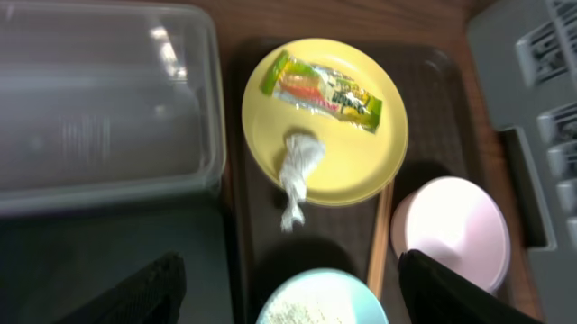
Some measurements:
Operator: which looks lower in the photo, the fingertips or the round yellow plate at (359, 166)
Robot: the fingertips
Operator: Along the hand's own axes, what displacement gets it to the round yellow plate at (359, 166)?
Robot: right by 7.7 cm, down by 7.5 cm, forward by 22.2 cm
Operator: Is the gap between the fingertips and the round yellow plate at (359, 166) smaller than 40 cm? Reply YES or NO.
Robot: YES
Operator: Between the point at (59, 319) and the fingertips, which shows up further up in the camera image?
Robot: the fingertips
